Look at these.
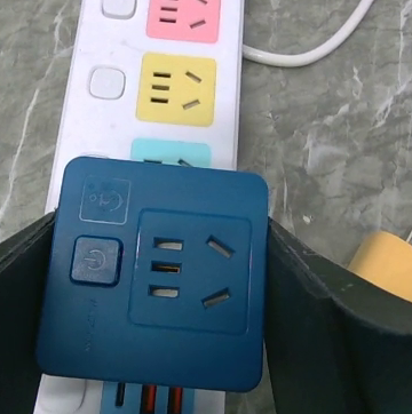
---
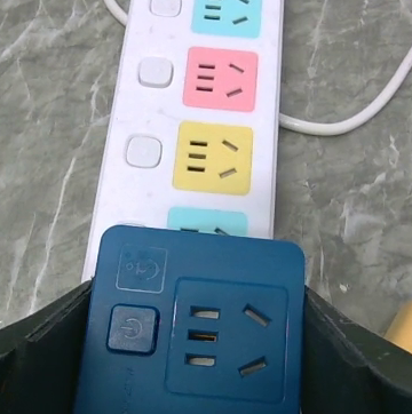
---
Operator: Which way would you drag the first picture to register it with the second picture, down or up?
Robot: down
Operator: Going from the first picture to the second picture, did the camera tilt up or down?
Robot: up
